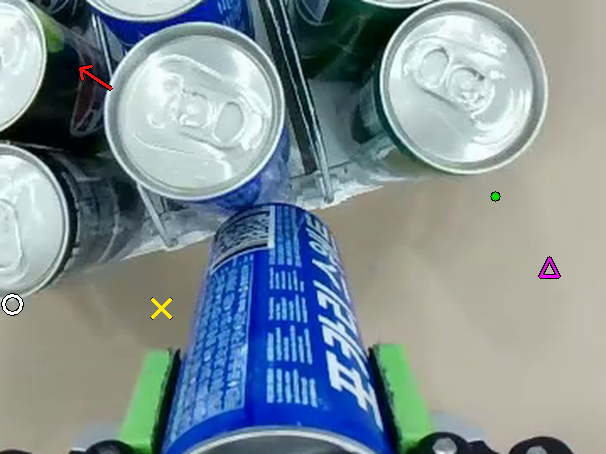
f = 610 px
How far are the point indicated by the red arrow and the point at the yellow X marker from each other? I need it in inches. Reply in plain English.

Measured point to point, the point indicated by the red arrow and the point at the yellow X marker are 5.7 inches apart.

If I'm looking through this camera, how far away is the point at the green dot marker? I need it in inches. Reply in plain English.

Judging by eye, the point at the green dot marker is 12.5 inches from the camera.

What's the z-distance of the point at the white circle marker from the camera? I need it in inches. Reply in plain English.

In this image, the depth of the point at the white circle marker is roughly 12.3 inches.

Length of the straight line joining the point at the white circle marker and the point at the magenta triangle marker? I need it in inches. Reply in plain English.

The vector from the point at the white circle marker to the point at the magenta triangle marker has a length of 11.8 inches.

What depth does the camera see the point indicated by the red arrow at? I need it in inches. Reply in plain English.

In camera coordinates, the point indicated by the red arrow has a depth of 8.3 inches.

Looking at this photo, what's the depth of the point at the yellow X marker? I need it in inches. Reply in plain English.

The camera sees the point at the yellow X marker at a depth of 12.4 inches.

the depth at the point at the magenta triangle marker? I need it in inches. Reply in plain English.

The point at the magenta triangle marker is at a depth of 12.7 inches.

